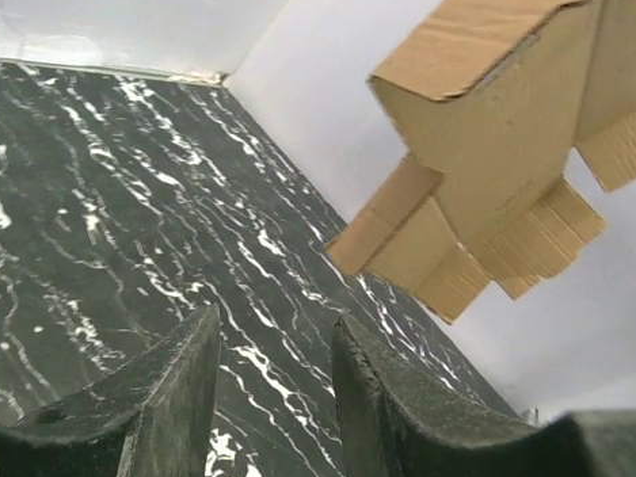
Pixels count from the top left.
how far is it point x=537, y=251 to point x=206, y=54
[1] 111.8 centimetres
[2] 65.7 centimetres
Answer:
[2] 65.7 centimetres
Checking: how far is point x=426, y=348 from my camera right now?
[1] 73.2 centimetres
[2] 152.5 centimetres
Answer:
[1] 73.2 centimetres
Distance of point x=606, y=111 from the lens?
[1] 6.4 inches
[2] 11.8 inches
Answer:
[2] 11.8 inches
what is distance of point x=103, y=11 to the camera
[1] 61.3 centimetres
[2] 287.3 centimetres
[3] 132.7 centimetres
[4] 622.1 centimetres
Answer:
[1] 61.3 centimetres
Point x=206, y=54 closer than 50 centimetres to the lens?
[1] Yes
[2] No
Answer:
[2] No
